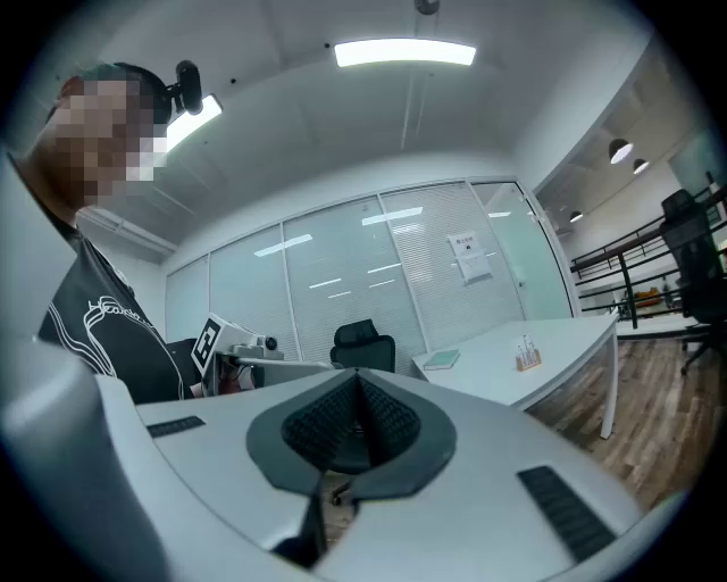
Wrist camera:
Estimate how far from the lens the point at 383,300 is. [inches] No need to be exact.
The point at 383,300 sits about 59 in away.

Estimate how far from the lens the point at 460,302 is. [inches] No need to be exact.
The point at 460,302 sits about 56 in away.

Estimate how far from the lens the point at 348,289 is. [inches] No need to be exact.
The point at 348,289 sits about 60 in away.

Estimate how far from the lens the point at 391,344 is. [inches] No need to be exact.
The point at 391,344 sits about 47 in away.

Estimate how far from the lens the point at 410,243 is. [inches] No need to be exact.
The point at 410,243 sits about 62 in away.

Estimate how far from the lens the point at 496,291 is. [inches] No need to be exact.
The point at 496,291 sits about 56 in away.

